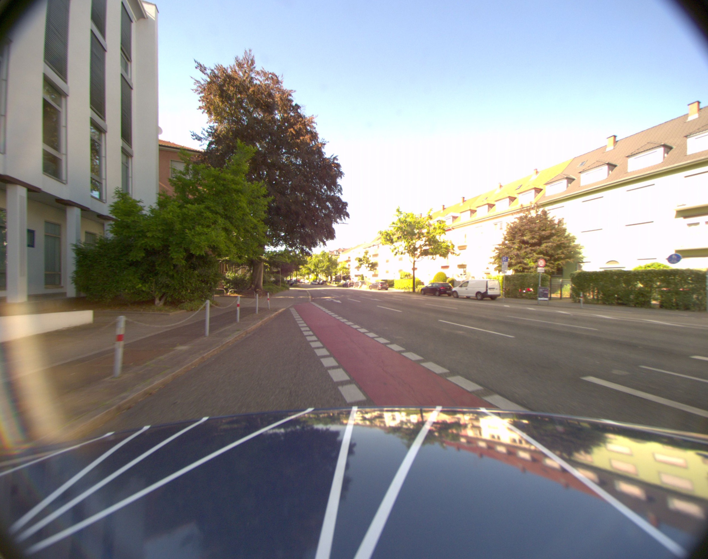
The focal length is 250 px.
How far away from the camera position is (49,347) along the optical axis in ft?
17.9

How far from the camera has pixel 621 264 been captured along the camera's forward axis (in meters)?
21.6

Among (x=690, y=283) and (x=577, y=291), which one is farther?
(x=577, y=291)

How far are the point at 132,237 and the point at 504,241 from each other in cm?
2946

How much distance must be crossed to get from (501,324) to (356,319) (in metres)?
5.39

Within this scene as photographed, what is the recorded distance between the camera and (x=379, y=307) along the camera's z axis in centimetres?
1488

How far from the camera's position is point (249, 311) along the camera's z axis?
40.1 ft

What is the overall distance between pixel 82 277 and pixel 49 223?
4156 millimetres

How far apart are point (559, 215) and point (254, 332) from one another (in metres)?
32.2

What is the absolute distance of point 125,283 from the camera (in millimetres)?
8909

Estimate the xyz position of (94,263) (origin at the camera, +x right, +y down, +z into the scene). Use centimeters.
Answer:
(-896, -64, 855)

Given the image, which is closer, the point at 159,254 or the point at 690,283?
the point at 159,254

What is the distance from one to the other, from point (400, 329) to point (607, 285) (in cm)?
1787

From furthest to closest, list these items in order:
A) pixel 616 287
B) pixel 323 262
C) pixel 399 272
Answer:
1. pixel 323 262
2. pixel 399 272
3. pixel 616 287

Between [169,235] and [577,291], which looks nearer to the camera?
[169,235]

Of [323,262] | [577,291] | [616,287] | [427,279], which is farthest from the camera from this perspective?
[323,262]

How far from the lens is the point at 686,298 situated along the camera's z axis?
13.8m

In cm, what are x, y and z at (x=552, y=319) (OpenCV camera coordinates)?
(808, 153, 1017)

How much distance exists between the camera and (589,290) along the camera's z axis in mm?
17908

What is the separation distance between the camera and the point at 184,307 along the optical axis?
410 inches

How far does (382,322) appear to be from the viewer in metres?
9.67

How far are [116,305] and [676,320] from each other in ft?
84.2

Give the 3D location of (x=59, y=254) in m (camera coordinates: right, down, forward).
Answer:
(-12.74, -1.18, 10.71)
